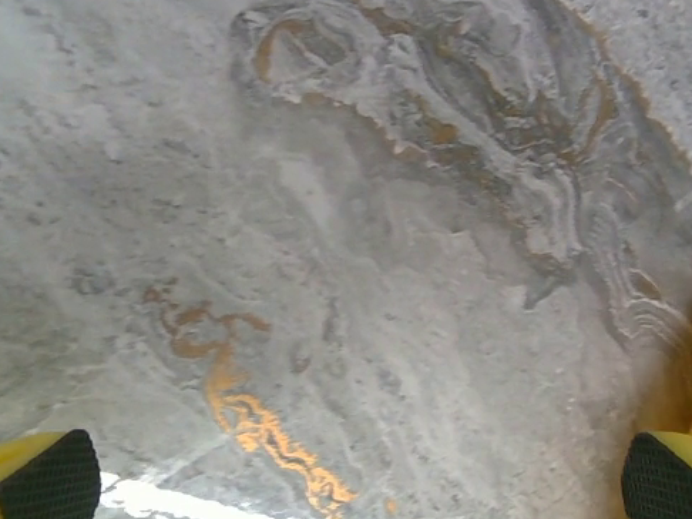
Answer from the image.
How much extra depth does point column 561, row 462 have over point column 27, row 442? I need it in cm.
about 7.5 centimetres
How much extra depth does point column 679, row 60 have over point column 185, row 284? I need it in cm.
about 3.8 centimetres
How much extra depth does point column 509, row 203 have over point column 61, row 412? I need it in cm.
about 3.0 centimetres
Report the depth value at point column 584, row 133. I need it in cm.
about 14.8 centimetres
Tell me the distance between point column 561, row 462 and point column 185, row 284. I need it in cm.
about 11.8 centimetres
